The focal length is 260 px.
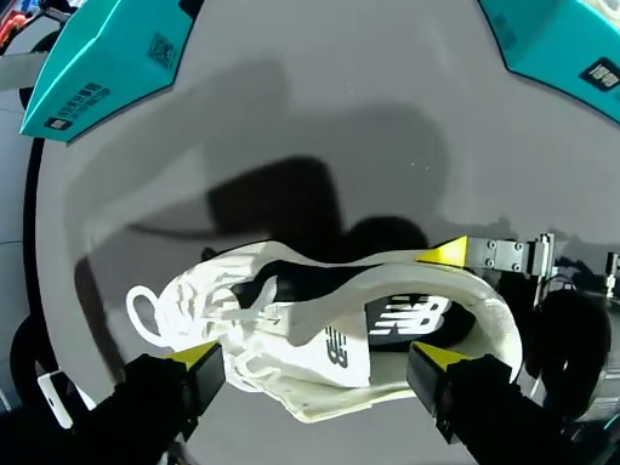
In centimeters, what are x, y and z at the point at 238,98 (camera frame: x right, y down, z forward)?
(-7.7, -14.2, 23.9)

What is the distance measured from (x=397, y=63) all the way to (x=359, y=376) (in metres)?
0.26

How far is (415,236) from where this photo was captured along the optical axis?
0.20 meters

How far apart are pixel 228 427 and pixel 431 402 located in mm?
309

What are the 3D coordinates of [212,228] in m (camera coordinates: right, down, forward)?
(-0.098, -0.005, 0.246)

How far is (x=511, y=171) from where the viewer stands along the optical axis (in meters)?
0.18

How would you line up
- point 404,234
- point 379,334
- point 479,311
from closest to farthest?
point 479,311, point 379,334, point 404,234

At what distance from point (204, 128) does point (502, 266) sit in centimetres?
30.0

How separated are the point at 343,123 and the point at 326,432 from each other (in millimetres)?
321

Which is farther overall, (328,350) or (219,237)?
(219,237)

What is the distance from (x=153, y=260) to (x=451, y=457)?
0.44 meters

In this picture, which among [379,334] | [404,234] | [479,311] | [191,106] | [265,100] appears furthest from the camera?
[191,106]

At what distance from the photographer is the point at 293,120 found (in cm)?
22.6

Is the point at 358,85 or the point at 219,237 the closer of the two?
the point at 358,85

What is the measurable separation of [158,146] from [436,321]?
343 mm

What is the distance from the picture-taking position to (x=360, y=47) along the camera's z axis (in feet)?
0.69

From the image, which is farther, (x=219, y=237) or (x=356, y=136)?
(x=219, y=237)

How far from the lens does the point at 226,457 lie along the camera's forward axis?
0.856 feet

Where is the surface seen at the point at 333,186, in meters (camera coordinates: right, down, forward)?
(0.019, -0.040, 0.218)

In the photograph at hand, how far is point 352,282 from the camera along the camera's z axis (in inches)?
5.24

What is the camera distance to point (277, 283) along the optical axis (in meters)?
0.16

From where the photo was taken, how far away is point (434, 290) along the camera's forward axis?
0.12 metres

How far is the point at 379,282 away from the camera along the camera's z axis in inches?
5.01
